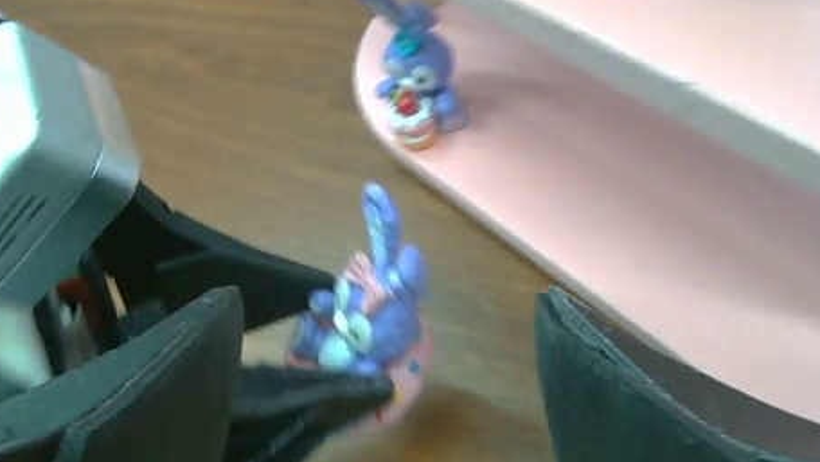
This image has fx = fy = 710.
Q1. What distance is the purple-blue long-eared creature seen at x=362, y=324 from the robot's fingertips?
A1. The purple-blue long-eared creature seen at x=362, y=324 is 10.9 cm away.

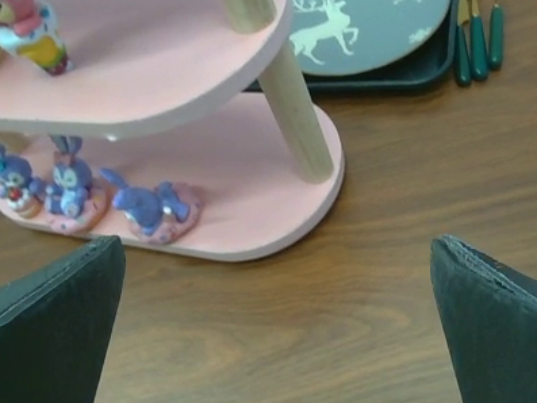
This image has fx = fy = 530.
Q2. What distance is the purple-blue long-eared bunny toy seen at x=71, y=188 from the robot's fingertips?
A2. The purple-blue long-eared bunny toy seen at x=71, y=188 is 38.3 cm away.

